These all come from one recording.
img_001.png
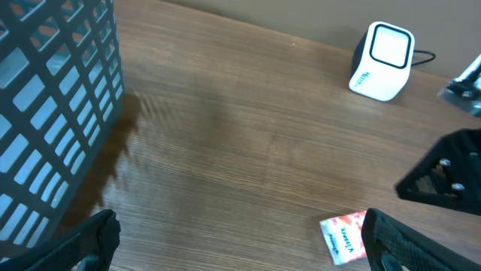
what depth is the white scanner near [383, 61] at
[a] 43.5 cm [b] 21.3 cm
a
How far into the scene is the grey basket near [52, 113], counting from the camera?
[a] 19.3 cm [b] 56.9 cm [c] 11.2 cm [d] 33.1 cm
a
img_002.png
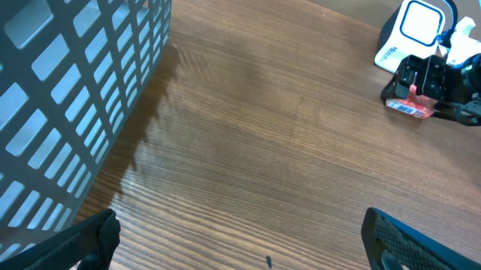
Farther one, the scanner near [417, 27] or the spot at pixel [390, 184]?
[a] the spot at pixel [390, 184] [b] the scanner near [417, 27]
b
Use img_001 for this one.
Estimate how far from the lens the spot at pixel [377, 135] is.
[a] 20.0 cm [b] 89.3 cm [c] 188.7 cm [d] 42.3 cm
d
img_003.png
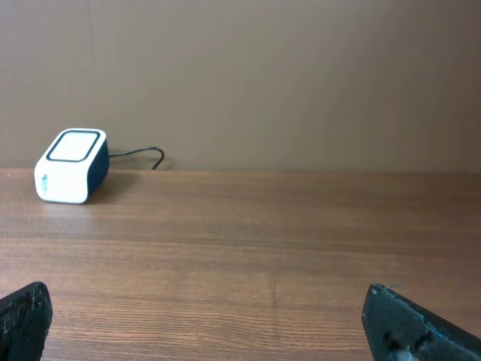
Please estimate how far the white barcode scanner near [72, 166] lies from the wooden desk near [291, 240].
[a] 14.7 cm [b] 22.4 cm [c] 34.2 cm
c
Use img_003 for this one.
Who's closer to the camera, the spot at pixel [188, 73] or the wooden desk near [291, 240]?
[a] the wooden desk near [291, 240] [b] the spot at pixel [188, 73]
a
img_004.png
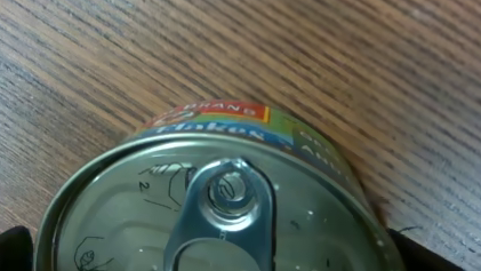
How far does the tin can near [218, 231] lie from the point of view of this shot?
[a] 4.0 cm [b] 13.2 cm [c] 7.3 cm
c
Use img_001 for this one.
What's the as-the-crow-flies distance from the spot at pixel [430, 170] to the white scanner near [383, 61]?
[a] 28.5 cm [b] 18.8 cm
a
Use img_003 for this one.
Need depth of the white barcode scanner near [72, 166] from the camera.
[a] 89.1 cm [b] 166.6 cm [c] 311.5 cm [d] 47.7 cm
d
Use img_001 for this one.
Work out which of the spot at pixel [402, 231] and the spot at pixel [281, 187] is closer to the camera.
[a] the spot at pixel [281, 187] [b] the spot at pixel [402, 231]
b
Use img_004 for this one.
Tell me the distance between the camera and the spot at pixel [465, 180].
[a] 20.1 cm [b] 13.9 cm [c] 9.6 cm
c
